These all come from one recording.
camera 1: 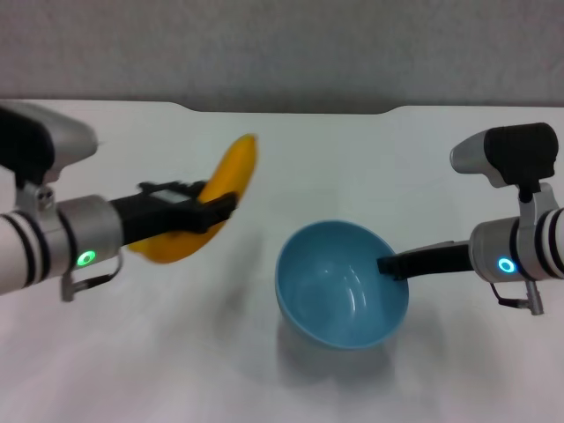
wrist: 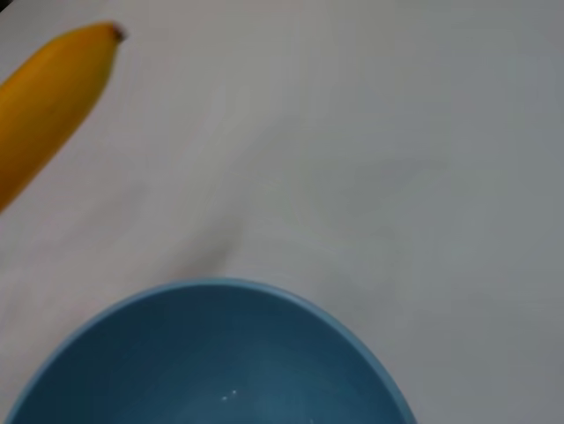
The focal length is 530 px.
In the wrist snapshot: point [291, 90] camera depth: 41.1 centimetres.
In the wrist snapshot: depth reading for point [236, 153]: 38.9 centimetres.
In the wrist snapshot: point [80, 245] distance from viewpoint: 38.1 centimetres.
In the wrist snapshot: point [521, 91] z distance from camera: 36.3 centimetres.
